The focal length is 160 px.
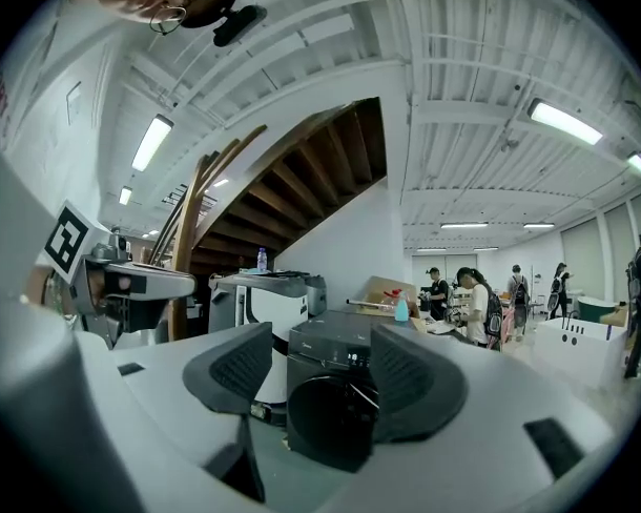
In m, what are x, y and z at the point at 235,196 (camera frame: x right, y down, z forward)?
(-0.705, -0.500, 1.178)

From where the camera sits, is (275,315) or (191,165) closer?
(275,315)

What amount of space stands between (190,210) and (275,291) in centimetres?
132.3

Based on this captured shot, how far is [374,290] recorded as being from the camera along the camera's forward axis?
186.7cm

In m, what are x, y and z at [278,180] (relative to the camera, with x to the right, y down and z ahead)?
(-0.386, -0.708, 1.361)

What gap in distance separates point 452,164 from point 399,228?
125.6 centimetres

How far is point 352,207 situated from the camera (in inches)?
84.42

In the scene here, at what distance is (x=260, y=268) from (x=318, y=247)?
1151 millimetres

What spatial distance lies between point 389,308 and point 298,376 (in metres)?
0.933

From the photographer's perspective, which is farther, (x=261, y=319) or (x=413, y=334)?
(x=261, y=319)

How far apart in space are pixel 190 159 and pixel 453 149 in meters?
3.218

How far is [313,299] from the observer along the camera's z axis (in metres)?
1.637

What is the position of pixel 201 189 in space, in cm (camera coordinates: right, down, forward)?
(-123.0, -67.8, 132.8)

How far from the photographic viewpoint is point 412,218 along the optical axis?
3.726 meters

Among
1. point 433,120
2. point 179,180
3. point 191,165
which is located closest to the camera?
point 433,120

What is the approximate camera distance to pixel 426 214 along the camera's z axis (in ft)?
11.189

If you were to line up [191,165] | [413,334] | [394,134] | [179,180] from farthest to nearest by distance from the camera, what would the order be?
[179,180] > [191,165] > [394,134] > [413,334]

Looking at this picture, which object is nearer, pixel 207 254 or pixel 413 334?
pixel 413 334

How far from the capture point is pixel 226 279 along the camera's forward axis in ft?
3.362

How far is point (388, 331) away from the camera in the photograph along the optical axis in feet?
0.261

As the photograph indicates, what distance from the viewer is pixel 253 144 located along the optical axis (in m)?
1.301

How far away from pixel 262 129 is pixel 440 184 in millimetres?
2705

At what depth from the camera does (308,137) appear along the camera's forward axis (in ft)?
3.318
